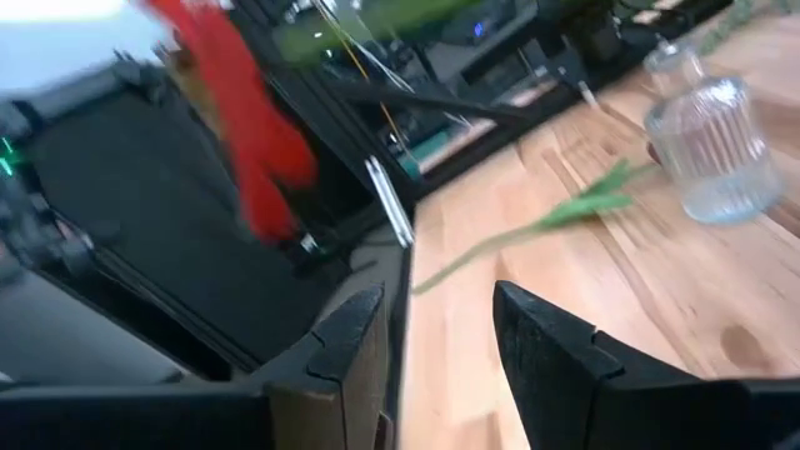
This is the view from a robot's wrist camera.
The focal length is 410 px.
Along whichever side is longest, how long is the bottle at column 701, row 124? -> 13 cm
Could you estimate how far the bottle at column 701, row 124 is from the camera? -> 25 cm
